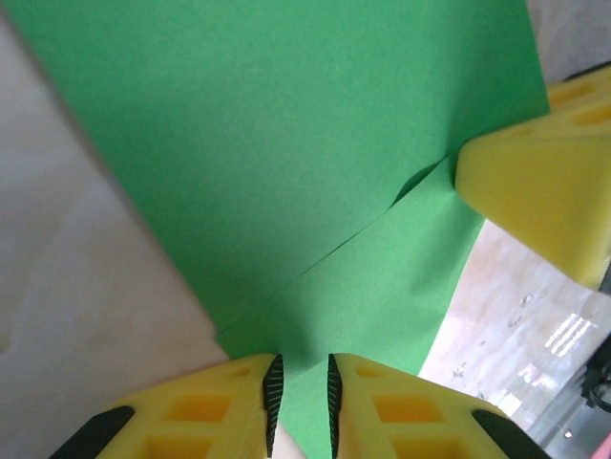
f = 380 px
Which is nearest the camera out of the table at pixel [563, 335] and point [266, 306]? point [266, 306]
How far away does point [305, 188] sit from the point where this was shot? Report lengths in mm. about 79 mm
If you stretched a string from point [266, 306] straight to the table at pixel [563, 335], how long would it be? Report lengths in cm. about 21.8 cm
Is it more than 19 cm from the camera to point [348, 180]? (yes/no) no
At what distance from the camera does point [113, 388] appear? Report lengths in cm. about 7.1 cm
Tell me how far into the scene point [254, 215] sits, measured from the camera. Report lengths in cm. about 7.4 cm
